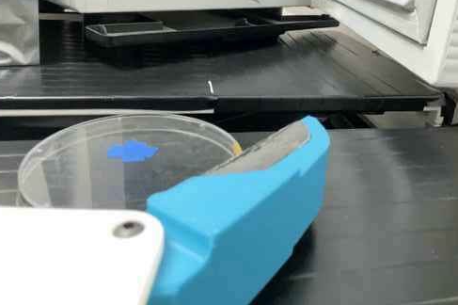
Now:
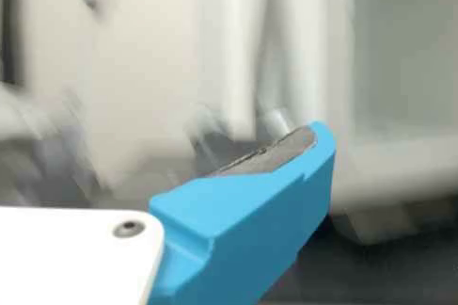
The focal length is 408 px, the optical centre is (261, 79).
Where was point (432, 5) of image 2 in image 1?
out of view
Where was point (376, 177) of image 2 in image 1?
out of view
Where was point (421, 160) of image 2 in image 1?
out of view
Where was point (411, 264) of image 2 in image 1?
[164, 73]
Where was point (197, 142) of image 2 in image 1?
out of view
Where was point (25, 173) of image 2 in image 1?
out of view
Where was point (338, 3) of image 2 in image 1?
out of view
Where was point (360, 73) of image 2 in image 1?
out of view
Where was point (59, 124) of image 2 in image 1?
out of view
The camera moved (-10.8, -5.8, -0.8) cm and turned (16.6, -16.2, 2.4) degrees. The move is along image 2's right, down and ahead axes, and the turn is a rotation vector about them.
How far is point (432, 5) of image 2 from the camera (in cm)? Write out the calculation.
Same point in image 1: out of view, so can't triangulate
Depth: about 62.6 cm
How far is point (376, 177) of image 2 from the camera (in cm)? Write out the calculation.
Same point in image 1: out of view, so can't triangulate
Depth: about 41.0 cm
